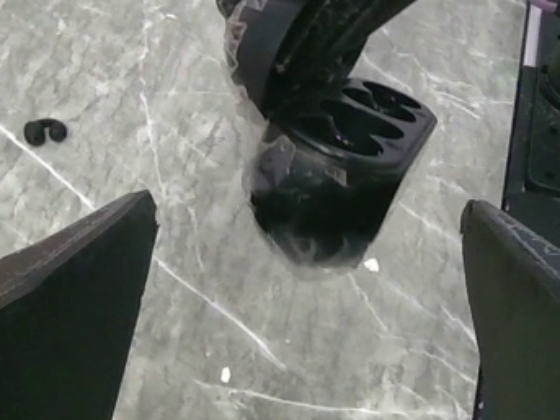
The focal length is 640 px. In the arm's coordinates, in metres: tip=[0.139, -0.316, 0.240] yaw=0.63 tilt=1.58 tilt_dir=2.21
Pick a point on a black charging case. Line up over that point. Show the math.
Black charging case: pixel (342, 147)
Where the gripper would land: (307, 210)
Gap right in the picture ≈ 0.005 m
Gap up in the picture ≈ -0.021 m (measured in the arm's xy plane; from this camera angle, the point appears above the landing spot)
Picture right, in the arm's axes = (cos(yaw), sin(yaw)) = (cos(0.63), sin(0.63)) = (0.808, 0.589)
Picture up, in the arm's axes = (-sin(yaw), cos(yaw)) = (-0.589, 0.808)
Move = gap right × picture right + gap up × picture up = 0.005 × (0.808, 0.589) + (-0.021) × (-0.589, 0.808) = (0.016, -0.014) m
Goal = tip + move = (0.139, -0.316) + (0.016, -0.014) = (0.155, -0.330) m
Length of the move = √(0.016² + (-0.014)²) = 0.021 m
Lined up to begin with (within 0.02 m)? 0.021 ≥ 0.02, so no
